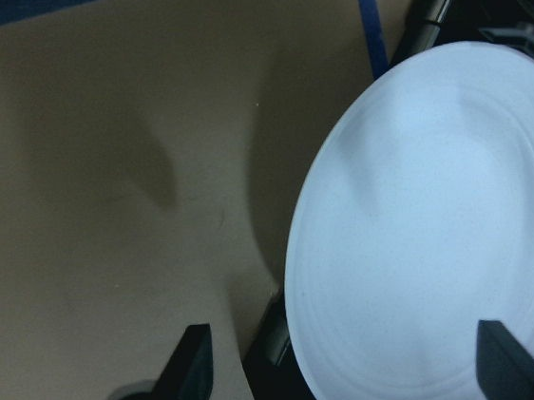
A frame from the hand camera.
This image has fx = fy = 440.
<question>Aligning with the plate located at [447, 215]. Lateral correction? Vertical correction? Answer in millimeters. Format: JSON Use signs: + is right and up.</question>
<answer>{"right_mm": 66, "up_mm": 26}</answer>
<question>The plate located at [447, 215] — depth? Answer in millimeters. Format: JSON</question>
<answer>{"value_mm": 248}</answer>
